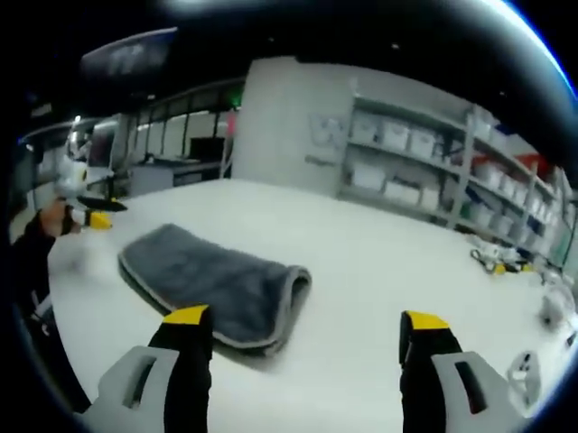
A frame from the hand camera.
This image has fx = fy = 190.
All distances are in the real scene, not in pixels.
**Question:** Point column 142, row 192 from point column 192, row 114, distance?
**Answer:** Roughly 242 cm.

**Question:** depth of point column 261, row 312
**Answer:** Point column 261, row 312 sits about 21 cm away.

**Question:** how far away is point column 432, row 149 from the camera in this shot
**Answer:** About 165 cm.

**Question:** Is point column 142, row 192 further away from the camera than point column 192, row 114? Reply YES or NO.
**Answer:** NO.

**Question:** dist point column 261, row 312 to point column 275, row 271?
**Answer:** Close to 8 cm.

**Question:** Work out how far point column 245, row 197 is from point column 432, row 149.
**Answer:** ~202 cm

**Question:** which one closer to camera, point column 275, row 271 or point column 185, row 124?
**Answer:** Point column 275, row 271 is the nearer one.

